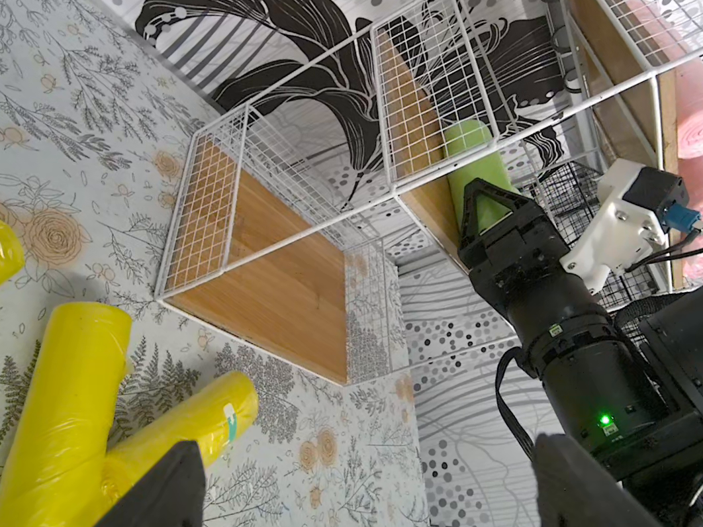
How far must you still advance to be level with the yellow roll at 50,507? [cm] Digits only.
8.4
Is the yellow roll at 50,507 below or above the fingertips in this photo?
Below.
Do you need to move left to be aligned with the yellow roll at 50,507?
Yes.
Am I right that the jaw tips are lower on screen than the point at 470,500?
No.
